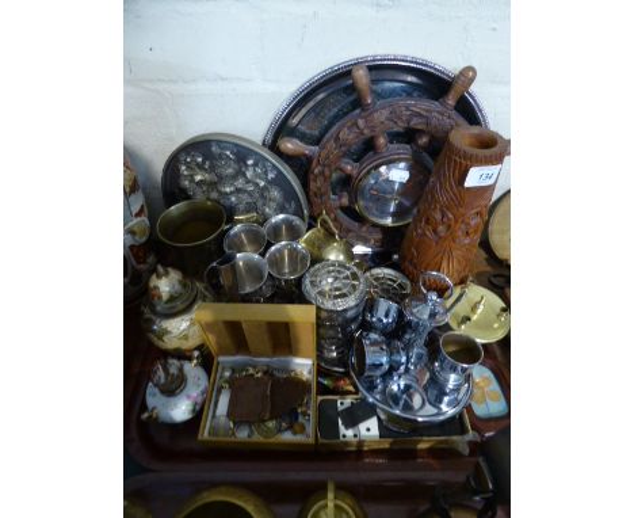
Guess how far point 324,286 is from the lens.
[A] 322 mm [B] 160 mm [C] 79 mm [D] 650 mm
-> D
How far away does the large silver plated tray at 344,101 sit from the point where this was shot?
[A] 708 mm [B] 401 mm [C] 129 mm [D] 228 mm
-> A
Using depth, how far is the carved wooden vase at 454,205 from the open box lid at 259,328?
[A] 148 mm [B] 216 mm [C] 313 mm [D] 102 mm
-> C
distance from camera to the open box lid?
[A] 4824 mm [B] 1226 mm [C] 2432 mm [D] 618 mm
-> D
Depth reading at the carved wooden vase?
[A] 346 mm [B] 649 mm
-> B
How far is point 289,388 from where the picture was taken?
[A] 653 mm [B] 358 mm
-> A
